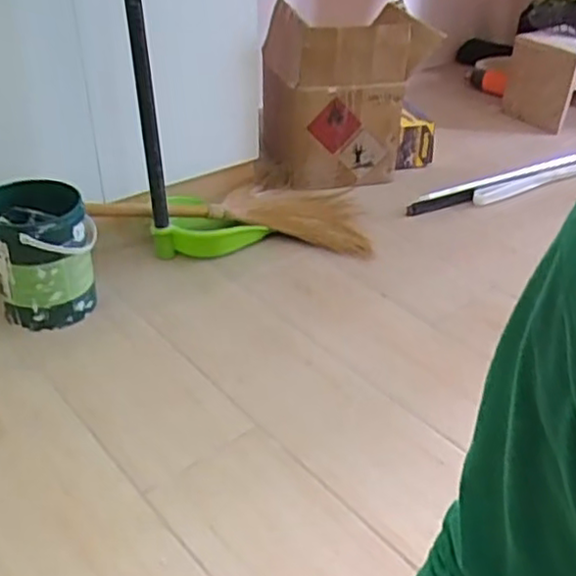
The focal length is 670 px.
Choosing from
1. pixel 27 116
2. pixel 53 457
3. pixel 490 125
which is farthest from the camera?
pixel 490 125

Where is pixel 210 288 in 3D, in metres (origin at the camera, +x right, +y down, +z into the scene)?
(-0.147, 0.001, 1.282)

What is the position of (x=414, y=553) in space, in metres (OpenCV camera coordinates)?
(0.161, 0.336, 0.834)

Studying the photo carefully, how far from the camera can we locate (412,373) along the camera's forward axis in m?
1.10

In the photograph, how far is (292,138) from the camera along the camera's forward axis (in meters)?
1.52

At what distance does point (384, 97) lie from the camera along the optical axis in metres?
1.48

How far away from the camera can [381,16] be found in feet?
5.54

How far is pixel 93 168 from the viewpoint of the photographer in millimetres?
1573

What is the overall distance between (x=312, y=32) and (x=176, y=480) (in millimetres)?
888

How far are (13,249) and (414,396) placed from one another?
661 mm

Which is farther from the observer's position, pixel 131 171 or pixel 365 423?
pixel 131 171

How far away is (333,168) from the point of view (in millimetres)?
1587

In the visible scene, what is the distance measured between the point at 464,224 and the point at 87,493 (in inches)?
39.46

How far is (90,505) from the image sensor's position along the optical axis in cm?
88.1

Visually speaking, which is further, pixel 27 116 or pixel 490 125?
pixel 490 125

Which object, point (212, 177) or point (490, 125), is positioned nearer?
point (212, 177)

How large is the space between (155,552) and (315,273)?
647 mm

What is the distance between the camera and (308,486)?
92.5cm

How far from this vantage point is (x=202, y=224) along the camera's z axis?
1374mm

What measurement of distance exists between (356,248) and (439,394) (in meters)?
0.43

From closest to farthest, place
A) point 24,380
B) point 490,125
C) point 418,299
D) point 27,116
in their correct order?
point 24,380 → point 418,299 → point 27,116 → point 490,125

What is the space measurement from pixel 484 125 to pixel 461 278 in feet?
2.47

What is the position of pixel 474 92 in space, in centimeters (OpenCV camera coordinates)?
(59.2, -61.8, 212.0)
